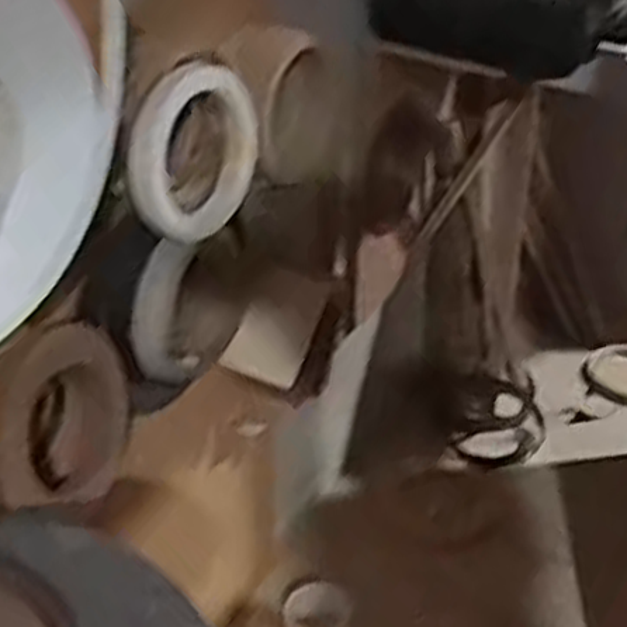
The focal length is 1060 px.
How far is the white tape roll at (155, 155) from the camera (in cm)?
119.8
